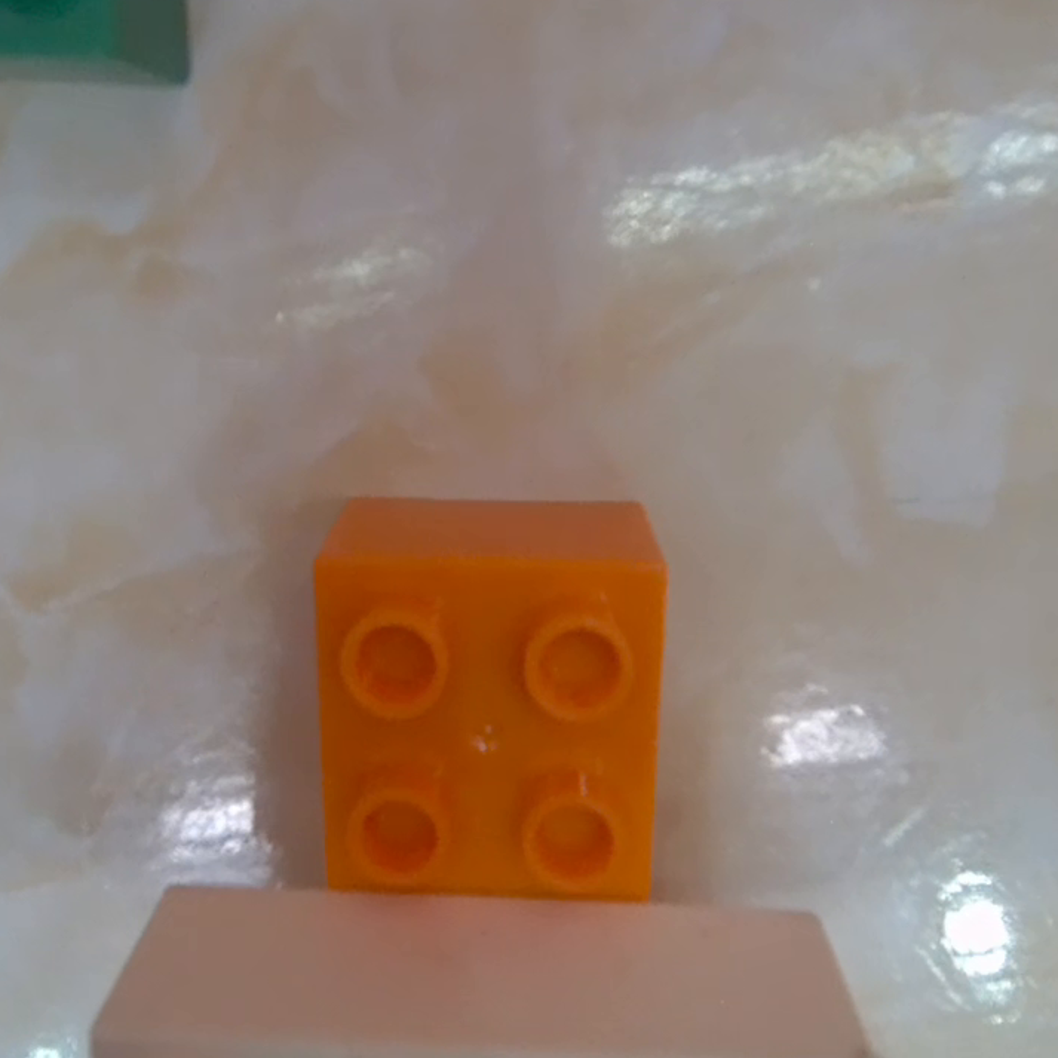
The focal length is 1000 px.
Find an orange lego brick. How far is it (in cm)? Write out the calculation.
Position in the image: (493, 610)
Endpoints: (320, 696), (657, 701)
Size in the image = √((657 − 320)² + (701 − 696)²) = 337 px
Actual size ≈ 2.7 cm
Distance from the camera = focal length × actual size / size in the image = 1000 × 2.7 / 337 = 8.0 cm
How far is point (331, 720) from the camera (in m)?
0.082
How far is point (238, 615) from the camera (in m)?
0.105
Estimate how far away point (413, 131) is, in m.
0.092
